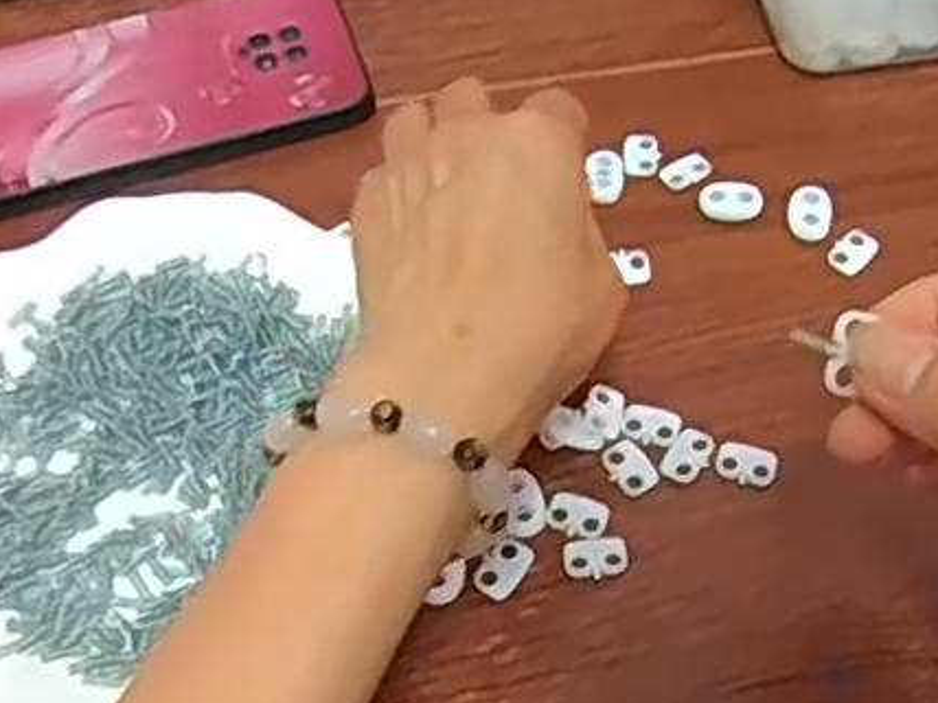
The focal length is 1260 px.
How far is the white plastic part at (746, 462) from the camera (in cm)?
40.1
